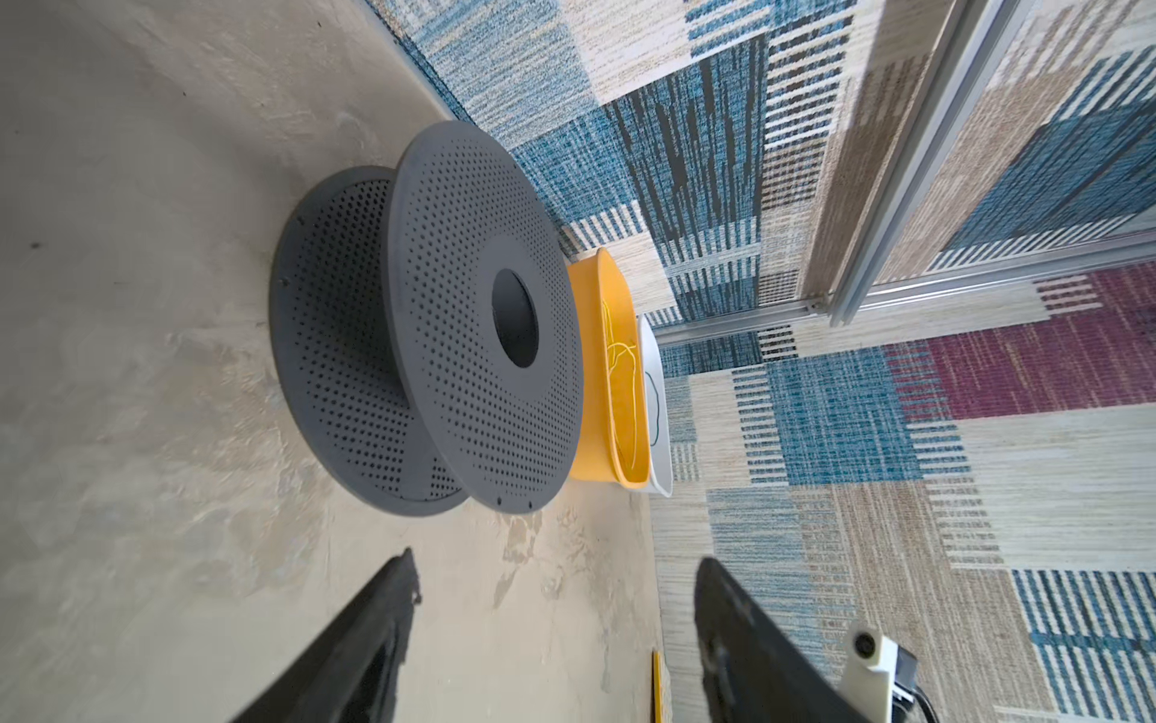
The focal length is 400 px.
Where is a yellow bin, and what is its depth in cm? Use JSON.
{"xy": [612, 458], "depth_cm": 37.4}
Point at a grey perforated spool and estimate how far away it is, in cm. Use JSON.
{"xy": [367, 438], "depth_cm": 20.4}
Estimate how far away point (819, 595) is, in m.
0.668
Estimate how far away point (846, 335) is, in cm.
75.1
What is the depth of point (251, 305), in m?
0.165
